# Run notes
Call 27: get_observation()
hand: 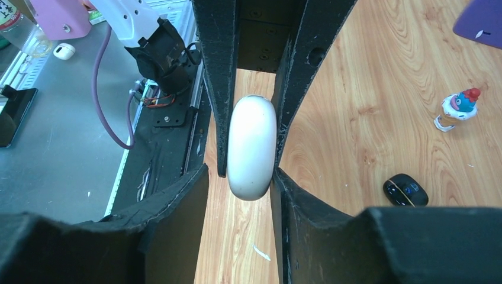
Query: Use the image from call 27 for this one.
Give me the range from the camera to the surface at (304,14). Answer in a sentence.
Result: The camera is 108 mm from the surface at (304,14).
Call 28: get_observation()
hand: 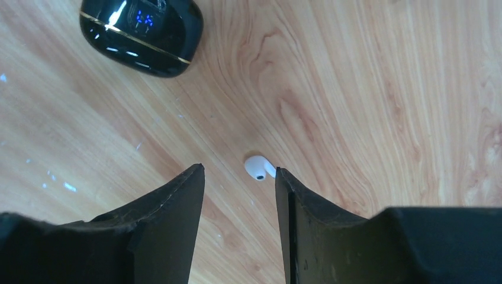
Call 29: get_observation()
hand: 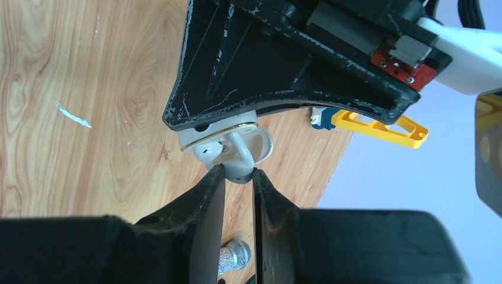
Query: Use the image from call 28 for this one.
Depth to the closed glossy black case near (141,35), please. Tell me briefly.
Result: 117 mm, roughly.
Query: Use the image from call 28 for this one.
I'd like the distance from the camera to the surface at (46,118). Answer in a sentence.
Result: I'd say 140 mm.
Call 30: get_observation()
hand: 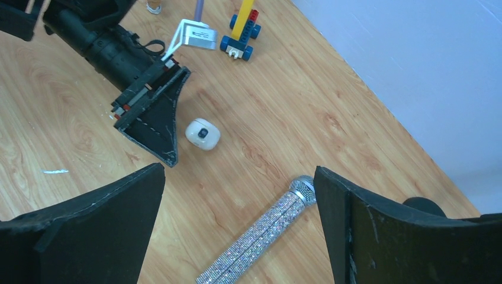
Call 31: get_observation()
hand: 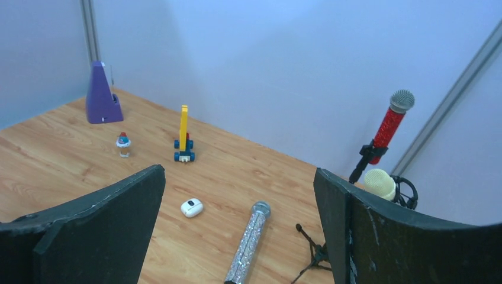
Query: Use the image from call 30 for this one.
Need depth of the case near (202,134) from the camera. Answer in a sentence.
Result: It's 396 mm away.
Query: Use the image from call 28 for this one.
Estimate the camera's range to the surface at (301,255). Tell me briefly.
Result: Close to 76 mm.
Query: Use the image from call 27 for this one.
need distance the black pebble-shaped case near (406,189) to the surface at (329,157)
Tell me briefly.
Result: Straight line: 114 mm.
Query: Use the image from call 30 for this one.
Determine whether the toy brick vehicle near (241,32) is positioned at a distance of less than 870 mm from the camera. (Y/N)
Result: Y.
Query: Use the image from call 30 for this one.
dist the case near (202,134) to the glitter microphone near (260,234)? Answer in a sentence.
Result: I get 171 mm.
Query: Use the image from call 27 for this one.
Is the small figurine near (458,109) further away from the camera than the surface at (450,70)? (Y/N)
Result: N.
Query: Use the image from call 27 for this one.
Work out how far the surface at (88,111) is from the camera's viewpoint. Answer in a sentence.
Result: The camera is 567 mm from the surface at (88,111).
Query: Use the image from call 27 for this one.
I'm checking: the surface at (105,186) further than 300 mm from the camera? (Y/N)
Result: Y.
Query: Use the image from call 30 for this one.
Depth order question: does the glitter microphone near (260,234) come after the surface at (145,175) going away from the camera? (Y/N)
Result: Y.
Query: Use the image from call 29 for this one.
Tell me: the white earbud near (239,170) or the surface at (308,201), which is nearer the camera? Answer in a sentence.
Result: The white earbud near (239,170) is nearer.
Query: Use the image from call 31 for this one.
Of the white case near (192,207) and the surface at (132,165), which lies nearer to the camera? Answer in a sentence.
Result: That's the white case near (192,207).
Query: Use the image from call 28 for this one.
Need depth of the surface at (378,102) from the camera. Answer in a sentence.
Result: The surface at (378,102) sits about 206 mm away.
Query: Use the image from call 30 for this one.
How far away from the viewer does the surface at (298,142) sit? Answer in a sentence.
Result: It's about 476 mm away.
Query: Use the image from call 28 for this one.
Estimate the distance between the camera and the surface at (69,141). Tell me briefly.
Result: Roughly 149 mm.
